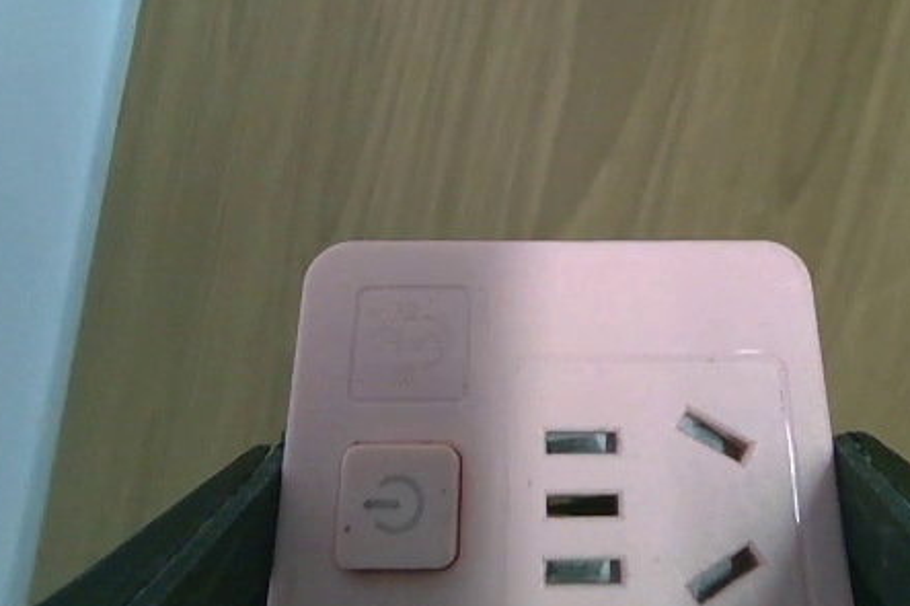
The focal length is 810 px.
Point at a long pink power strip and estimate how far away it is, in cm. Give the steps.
Pixel: (557, 469)
Edge pixels: (284, 464), (832, 464)
Size in pixels = 832 − 284 = 548 px
Actual size ≈ 5.9 cm
Distance = focal length × actual size ÷ size in pixels = 810 × 5.9 ÷ 548 = 8.7 cm
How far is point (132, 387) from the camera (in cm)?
34.5
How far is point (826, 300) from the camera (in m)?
0.232
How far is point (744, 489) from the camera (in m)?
0.085
